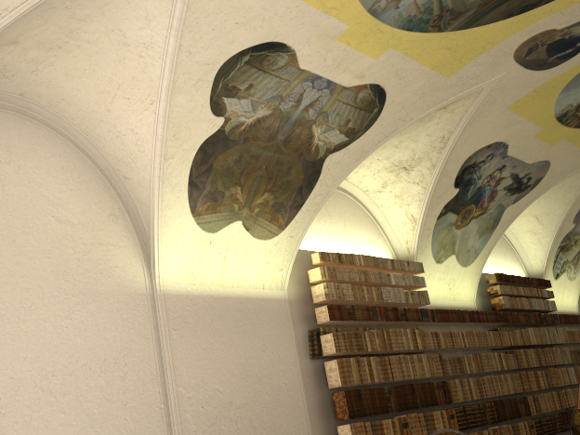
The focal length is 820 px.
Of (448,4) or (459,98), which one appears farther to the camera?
(459,98)

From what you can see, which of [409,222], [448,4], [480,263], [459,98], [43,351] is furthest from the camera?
[480,263]

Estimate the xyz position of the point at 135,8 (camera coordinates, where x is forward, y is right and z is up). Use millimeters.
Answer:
(9983, -1893, 2552)

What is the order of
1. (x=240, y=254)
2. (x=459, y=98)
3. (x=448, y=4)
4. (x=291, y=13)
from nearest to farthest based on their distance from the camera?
(x=291, y=13) → (x=448, y=4) → (x=240, y=254) → (x=459, y=98)

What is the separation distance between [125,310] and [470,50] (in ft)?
23.4

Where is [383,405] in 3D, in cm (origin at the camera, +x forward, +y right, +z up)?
(1495, 168, -338)

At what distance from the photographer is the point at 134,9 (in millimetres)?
9991

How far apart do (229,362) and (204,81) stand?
14.5ft

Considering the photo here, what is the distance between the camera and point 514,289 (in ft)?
71.4

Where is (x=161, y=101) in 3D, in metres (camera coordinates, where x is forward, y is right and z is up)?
(11.05, -1.74, 1.56)

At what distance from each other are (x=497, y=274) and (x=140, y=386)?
39.9ft

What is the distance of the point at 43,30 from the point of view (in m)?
9.75

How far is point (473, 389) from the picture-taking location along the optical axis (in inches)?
710

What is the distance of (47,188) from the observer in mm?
11096

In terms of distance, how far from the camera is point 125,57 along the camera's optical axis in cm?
1061

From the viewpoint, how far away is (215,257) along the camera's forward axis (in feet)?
42.9

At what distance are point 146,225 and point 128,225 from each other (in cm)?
26

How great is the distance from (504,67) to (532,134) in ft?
12.1

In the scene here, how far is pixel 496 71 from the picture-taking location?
14.9 metres

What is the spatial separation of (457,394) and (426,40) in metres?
7.92

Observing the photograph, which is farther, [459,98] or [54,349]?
[459,98]

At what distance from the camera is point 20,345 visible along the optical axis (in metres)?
10.0
